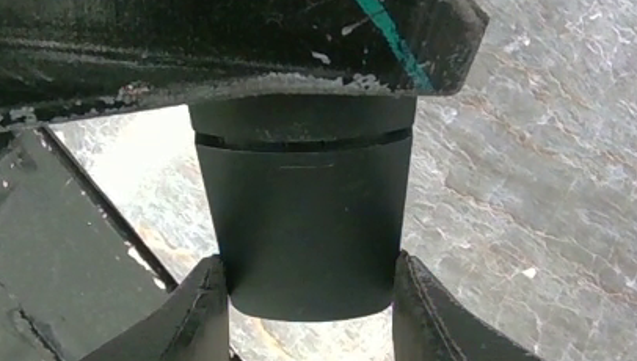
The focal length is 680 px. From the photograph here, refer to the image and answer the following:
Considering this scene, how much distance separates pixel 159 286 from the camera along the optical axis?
0.31m

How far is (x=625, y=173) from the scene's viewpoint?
27.5 centimetres

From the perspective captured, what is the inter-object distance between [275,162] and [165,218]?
19.5cm

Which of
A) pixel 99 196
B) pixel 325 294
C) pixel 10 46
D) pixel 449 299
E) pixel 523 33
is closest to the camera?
pixel 10 46

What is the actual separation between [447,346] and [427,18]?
4.4 cm

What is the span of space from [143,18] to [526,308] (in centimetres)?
24.1

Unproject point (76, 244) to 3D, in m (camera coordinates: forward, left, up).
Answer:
(0.308, 0.110, -0.029)

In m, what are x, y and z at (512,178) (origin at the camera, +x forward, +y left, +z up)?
(0.281, -0.080, 0.001)

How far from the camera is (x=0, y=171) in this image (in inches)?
12.17

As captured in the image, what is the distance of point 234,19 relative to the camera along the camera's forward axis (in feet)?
0.28

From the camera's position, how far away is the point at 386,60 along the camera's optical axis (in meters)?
0.09

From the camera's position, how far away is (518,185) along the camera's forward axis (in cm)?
28.1

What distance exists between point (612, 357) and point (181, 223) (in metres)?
0.19

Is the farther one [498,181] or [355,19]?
[498,181]

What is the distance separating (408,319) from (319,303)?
3.6 centimetres

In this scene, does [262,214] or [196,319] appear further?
[262,214]

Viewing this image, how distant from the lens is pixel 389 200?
0.14 meters

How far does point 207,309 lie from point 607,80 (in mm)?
220

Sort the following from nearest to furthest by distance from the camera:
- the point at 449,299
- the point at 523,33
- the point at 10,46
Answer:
the point at 10,46 < the point at 449,299 < the point at 523,33

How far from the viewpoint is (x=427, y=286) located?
0.395 ft

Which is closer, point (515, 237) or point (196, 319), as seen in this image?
point (196, 319)

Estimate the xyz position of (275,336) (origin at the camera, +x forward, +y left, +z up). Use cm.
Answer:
(30.2, 1.9, -7.0)

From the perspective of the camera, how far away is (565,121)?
0.28 m
